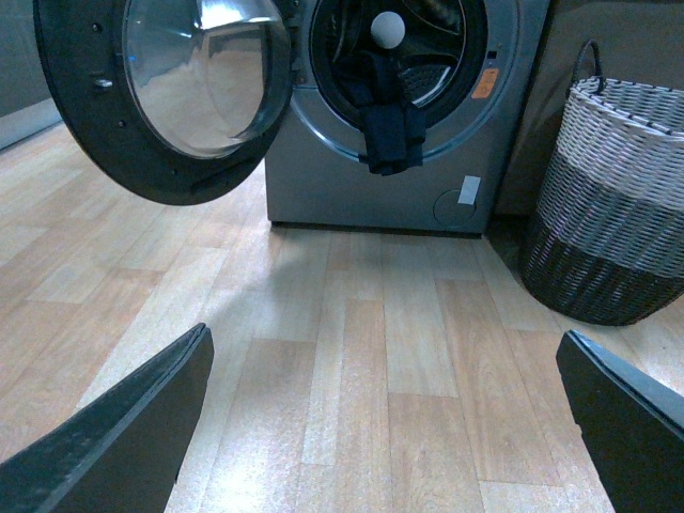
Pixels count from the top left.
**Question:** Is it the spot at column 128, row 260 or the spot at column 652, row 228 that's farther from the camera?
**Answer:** the spot at column 128, row 260

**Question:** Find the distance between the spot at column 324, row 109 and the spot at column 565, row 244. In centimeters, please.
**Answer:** about 60.7 cm

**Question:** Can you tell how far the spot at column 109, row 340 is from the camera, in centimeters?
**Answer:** about 82.2 cm

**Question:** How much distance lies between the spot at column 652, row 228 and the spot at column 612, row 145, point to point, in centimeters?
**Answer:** about 16.9 cm

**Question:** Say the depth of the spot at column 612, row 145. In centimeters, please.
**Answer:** about 77.2 cm

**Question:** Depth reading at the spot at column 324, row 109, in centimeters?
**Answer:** about 96.4 cm

